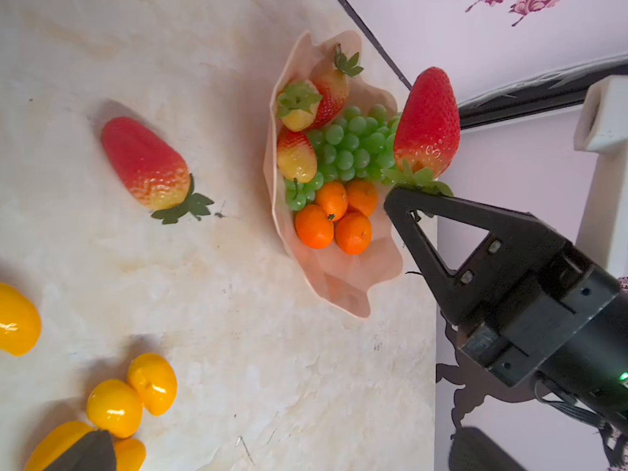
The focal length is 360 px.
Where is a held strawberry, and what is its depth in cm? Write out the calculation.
Pixel: (428, 120)
Endpoints: (418, 169), (447, 74)
Span in pixels = √((447 - 418)² + (169 - 74)²) = 99 px
Actual span ≈ 5.5 cm
Distance = focal length · actual span / span in pixels = 360 · 5.5 / 99 = 20.0 cm
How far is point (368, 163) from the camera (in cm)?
37.1
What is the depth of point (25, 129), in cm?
19.1
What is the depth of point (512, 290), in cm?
18.2
